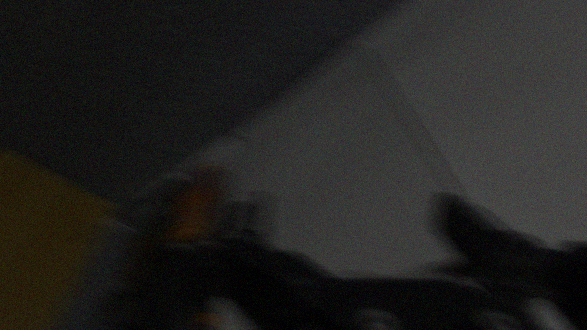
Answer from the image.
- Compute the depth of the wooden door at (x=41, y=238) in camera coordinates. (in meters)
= 1.346
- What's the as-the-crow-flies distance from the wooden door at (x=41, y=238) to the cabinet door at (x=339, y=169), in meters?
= 1.336
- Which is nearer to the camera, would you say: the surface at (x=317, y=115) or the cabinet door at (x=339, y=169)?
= cabinet door at (x=339, y=169)
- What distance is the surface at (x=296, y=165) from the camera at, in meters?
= 0.959
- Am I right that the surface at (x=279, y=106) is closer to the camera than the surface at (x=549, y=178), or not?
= no
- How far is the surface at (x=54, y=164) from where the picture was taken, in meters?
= 1.485
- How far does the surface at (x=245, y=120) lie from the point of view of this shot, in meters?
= 1.375
